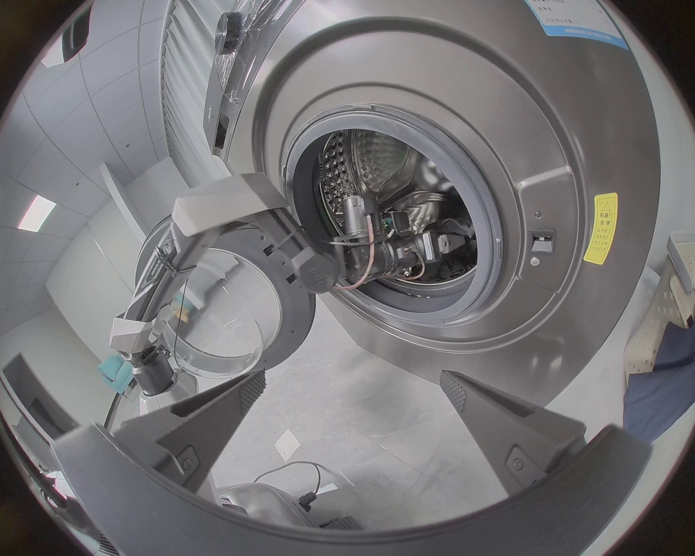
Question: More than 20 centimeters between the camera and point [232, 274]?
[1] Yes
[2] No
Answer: [1] Yes

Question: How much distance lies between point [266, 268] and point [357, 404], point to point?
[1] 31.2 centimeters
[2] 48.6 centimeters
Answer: [2] 48.6 centimeters

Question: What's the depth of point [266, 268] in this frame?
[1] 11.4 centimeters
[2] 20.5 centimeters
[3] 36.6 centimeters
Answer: [3] 36.6 centimeters

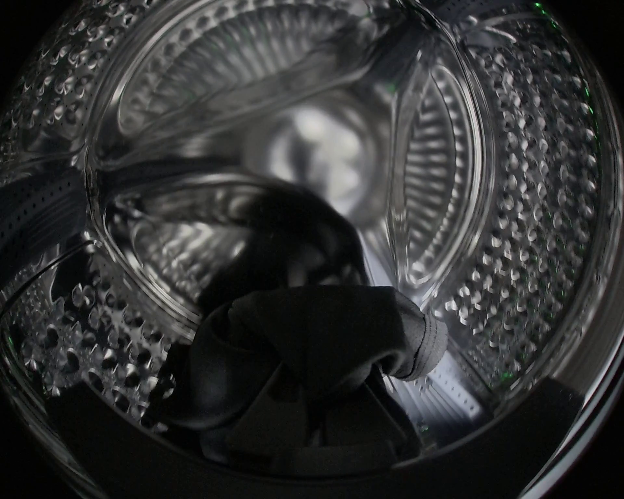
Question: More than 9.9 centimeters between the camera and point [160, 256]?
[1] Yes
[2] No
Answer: [1] Yes

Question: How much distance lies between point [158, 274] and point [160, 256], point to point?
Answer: 1.9 centimeters

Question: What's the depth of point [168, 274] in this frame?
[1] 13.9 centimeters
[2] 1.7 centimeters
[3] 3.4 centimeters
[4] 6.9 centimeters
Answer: [1] 13.9 centimeters

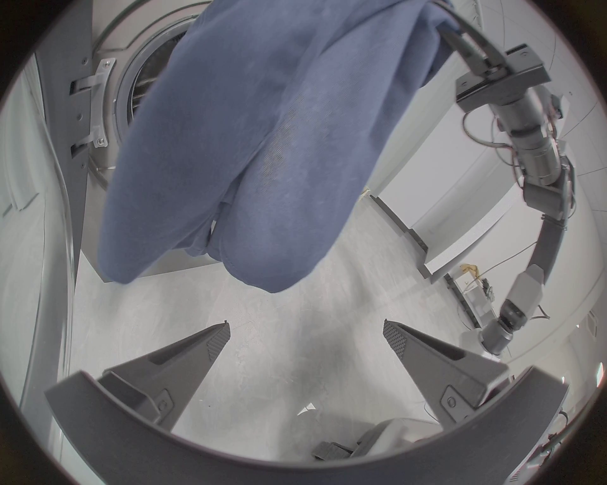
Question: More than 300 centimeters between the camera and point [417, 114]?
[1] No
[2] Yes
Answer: [1] No

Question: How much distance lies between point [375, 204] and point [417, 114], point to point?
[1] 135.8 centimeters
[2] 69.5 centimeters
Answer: [1] 135.8 centimeters

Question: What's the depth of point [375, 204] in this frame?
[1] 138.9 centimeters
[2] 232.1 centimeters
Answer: [2] 232.1 centimeters

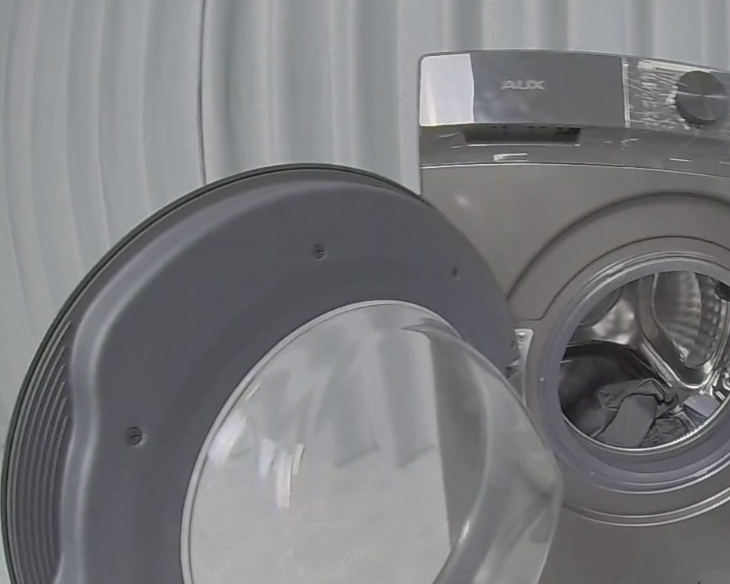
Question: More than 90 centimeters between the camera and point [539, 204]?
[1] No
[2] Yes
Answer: [1] No

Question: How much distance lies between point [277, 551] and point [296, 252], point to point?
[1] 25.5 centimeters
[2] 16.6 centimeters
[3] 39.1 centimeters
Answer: [2] 16.6 centimeters

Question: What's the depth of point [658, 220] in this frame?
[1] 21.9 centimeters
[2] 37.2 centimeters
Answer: [2] 37.2 centimeters

